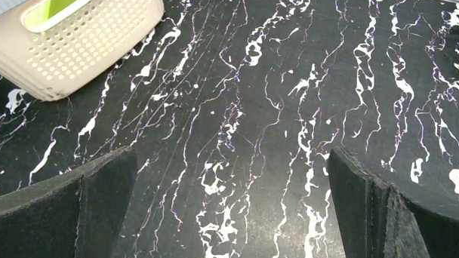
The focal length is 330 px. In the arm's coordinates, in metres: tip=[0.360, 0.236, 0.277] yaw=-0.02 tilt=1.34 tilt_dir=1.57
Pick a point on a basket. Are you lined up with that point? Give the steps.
Basket: pixel (45, 1)
Where the gripper would land if lowered straight down: (253, 229)
Error right in the image: about -0.198 m
Error up in the image: about 0.200 m
Image right, in the arm's axes = (cos(yaw), sin(yaw)) = (cos(-0.02), sin(-0.02)) = (1.000, -0.020)
Image up, in the arm's axes = (-sin(yaw), cos(yaw)) = (0.020, 1.000)
Move = error right * image right + error up * image up = -0.198 * (1.000, -0.020) + 0.200 * (0.020, 1.000) = (-0.194, 0.204) m
New position = tip + move = (0.360, 0.236) + (-0.194, 0.204) = (0.166, 0.440) m
Length of the move = sqrt((-0.194)^2 + 0.204^2) = 0.282 m
Lined up (within 0.02 m)? 0.282 >= 0.02, so no
